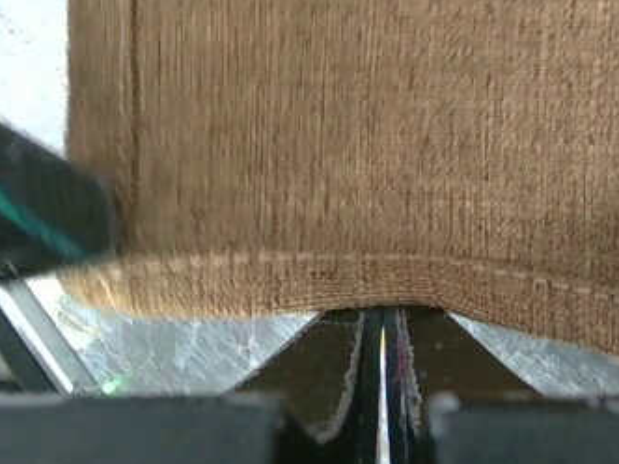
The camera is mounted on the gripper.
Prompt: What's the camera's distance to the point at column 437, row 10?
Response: The point at column 437, row 10 sits 12 centimeters from the camera.

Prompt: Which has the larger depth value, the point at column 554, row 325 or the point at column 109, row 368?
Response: Between the point at column 554, row 325 and the point at column 109, row 368, the more distant from the lens is the point at column 109, row 368.

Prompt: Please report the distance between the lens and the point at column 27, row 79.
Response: The point at column 27, row 79 sits 24 centimeters from the camera.

